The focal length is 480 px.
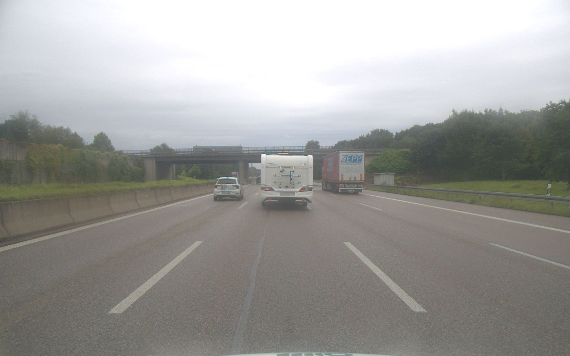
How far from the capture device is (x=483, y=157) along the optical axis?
66.9m

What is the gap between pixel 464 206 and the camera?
27.3m

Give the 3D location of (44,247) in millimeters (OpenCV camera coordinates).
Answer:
(-5163, 1455, 10112)

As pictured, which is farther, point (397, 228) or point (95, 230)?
point (397, 228)

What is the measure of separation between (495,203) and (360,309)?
80.2ft

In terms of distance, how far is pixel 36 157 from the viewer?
2560 inches

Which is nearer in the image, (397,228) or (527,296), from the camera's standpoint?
(527,296)

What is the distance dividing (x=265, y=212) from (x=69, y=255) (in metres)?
12.2

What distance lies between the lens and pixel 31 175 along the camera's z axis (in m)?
62.8

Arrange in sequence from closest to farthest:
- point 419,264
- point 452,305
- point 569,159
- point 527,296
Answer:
point 452,305
point 527,296
point 419,264
point 569,159

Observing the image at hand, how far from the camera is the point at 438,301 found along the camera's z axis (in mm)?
6051

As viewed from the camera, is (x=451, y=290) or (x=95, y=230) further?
(x=95, y=230)

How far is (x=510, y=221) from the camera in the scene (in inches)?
703

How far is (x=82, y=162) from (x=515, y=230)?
7615 centimetres

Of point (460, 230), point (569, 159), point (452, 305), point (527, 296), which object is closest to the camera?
point (452, 305)

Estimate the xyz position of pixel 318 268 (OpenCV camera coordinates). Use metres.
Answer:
(0.50, 1.52, 8.25)

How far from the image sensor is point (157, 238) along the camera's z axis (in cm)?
1182

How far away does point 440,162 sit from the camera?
7985cm

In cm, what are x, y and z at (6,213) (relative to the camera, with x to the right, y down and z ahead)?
(-658, 84, 1115)

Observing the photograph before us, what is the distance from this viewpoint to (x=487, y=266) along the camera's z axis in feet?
27.2

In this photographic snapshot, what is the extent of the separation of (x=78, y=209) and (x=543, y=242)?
13.3 m

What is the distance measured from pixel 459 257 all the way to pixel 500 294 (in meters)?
3.06

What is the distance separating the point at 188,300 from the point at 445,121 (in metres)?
79.3
